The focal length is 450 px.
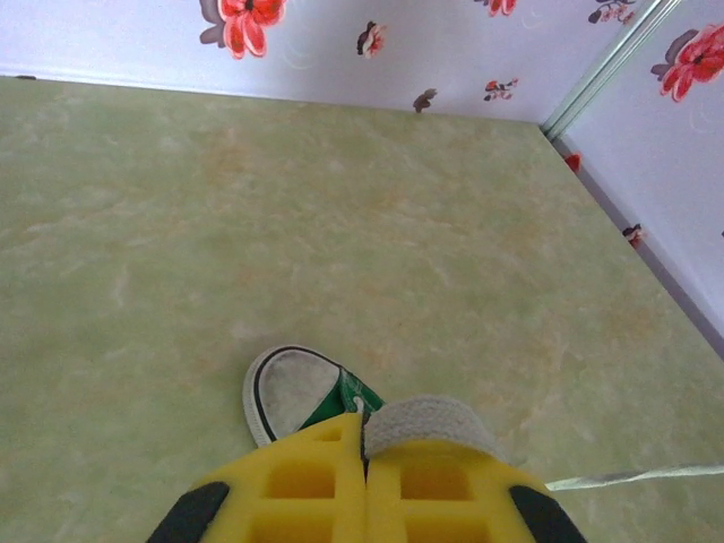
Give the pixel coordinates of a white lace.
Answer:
(428, 421)

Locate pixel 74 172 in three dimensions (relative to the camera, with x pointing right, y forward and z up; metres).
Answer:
(-0.255, 0.390, 0.087)

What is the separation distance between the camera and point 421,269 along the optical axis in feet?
1.60

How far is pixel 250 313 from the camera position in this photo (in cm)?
37.8

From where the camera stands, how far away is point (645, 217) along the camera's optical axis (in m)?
0.73

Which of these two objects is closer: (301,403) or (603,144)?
(301,403)

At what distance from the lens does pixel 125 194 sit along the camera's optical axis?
0.40m

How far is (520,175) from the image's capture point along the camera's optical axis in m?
0.69

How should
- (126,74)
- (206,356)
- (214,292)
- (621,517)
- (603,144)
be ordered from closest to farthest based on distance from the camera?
(206,356), (214,292), (621,517), (126,74), (603,144)

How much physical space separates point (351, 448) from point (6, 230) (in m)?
0.38

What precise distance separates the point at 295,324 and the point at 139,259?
14.0 cm

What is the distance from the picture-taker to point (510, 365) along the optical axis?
45.7 cm

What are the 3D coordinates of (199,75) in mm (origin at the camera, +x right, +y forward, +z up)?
(-182, 496, 220)

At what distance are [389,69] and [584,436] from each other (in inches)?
19.51

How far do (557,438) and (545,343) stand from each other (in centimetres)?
10.8

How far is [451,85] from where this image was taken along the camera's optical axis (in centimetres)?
66.2

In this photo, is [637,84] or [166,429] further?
[637,84]

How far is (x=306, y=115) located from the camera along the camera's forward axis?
22.26 inches

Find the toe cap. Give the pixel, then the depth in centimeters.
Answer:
[292,390], 31.2 centimeters
